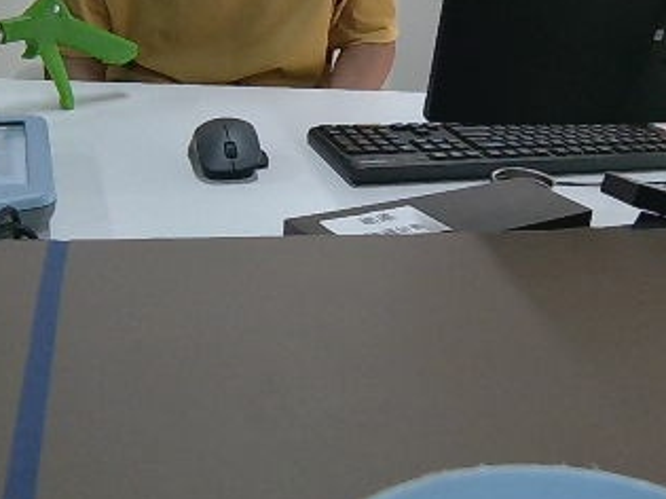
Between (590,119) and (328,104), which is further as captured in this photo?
(328,104)

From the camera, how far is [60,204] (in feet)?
2.719

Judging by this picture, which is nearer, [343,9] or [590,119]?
[590,119]

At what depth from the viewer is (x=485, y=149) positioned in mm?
987

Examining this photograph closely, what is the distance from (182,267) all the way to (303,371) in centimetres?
11.6

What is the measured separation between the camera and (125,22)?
4.213 ft

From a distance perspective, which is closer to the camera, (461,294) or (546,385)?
(546,385)

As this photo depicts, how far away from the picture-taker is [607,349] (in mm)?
468

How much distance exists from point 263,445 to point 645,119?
18.38 inches

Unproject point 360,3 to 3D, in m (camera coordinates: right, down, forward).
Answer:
(0.039, -0.352, 1.381)

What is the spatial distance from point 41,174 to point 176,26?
53.0 centimetres

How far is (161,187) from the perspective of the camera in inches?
34.58

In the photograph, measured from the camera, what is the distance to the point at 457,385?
1.410 ft

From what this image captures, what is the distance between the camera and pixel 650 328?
492 millimetres

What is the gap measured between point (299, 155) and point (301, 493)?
0.651 meters

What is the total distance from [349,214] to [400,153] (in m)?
0.283

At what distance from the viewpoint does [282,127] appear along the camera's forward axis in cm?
106.7

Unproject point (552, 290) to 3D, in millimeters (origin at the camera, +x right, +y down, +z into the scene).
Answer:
(120, 23, 526)

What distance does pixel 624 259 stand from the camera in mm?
572

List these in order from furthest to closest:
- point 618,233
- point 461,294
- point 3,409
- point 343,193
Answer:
point 343,193 > point 618,233 > point 461,294 > point 3,409

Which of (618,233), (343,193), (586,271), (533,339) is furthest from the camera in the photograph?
(343,193)

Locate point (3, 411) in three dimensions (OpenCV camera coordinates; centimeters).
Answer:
(-12.5, 6.1, 39.4)

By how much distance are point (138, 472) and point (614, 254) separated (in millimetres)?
326
